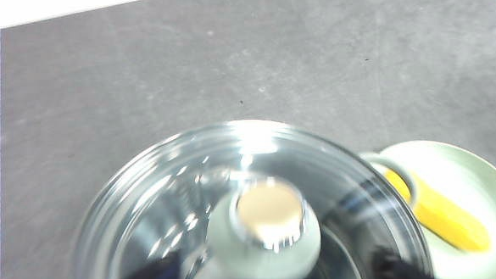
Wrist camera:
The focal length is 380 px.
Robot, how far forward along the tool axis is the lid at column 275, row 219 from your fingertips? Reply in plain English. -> 3.0 inches ahead.
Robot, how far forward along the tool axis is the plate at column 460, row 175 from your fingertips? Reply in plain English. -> 13.4 inches ahead.
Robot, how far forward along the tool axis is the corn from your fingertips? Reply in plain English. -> 10.2 inches ahead.
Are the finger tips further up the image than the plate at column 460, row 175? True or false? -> False.
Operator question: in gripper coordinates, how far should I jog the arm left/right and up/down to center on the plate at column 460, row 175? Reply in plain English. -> Shift 9.0 inches to the right and 3.5 inches down.
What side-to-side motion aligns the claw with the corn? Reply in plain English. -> Something like 6.6 inches to the right.
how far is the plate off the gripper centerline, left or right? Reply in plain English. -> 9.0 inches to the right, roughly.
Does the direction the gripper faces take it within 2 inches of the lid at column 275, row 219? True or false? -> True
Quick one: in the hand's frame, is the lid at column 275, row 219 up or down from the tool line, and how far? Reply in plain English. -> In gripper coordinates, the vertical correction needed to align with the lid at column 275, row 219 is 0.9 inches down.
